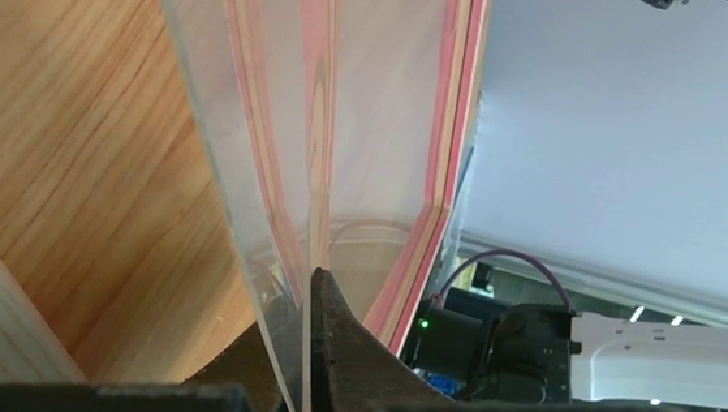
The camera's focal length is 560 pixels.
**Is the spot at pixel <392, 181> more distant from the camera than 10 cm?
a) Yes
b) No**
a

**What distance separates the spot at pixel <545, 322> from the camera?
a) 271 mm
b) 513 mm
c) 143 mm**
b

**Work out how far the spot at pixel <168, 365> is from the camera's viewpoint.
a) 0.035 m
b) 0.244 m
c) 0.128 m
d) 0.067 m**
c

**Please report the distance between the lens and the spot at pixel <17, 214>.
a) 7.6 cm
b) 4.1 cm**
a

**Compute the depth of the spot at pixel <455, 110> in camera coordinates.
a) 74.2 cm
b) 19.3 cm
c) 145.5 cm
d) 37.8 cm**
d

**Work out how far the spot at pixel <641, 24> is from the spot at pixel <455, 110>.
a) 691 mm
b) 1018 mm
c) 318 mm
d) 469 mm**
c

